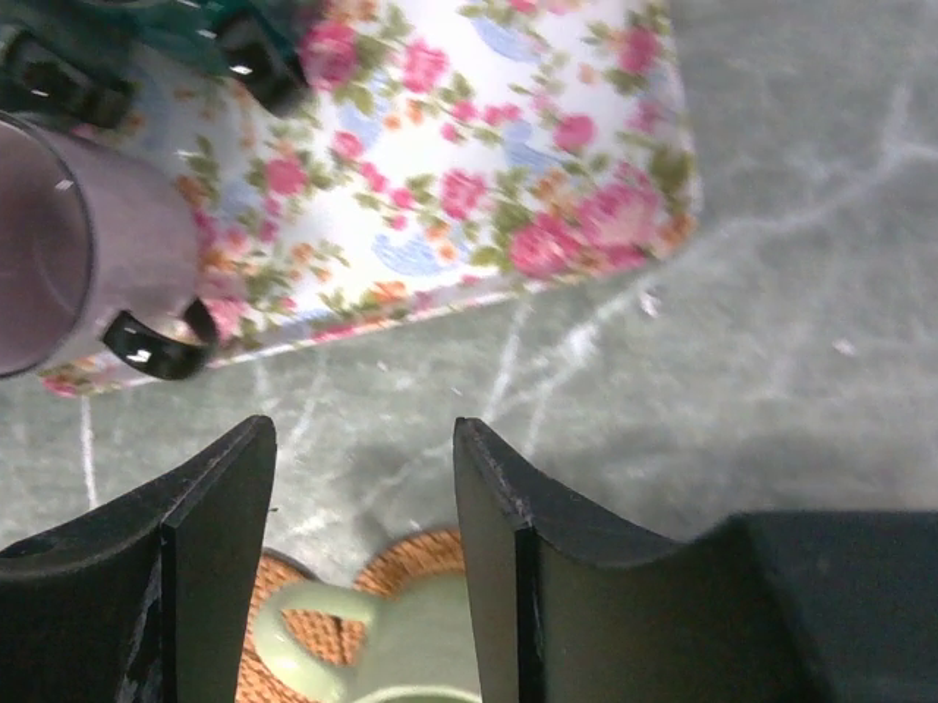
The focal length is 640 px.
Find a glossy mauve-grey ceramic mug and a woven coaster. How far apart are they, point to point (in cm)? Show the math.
Glossy mauve-grey ceramic mug: at (28, 240), depth ~ 28.0 cm
Woven coaster: at (425, 555), depth ~ 28.6 cm
Gap across the image ~ 22.6 cm
Depth gap = 28.6 - 28.0 = 0.6 cm
Straight-line distance = sqrt(gap across the image**2 + depth gap**2) = sqrt(22.6**2 + 0.6**2) = 22.6 cm
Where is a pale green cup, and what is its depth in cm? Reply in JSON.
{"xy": [414, 667], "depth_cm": 20.4}
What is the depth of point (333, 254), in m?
0.276
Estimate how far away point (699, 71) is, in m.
0.247
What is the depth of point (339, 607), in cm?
24.0
